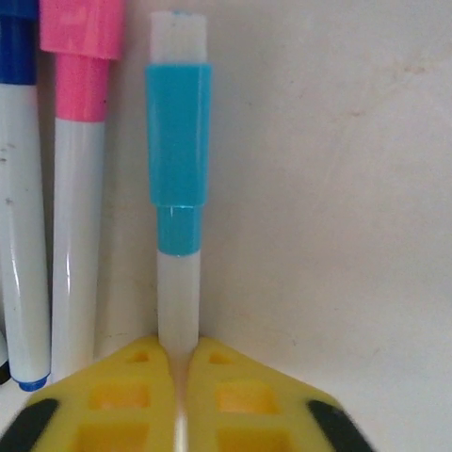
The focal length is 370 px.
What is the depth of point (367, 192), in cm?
7.6
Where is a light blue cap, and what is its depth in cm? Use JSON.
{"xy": [177, 88], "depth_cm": 6.0}
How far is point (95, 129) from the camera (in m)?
0.068
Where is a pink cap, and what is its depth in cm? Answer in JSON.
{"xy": [79, 28], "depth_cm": 5.8}
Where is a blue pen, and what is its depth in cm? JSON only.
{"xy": [6, 21], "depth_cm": 5.8}
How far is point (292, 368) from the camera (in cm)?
9.4
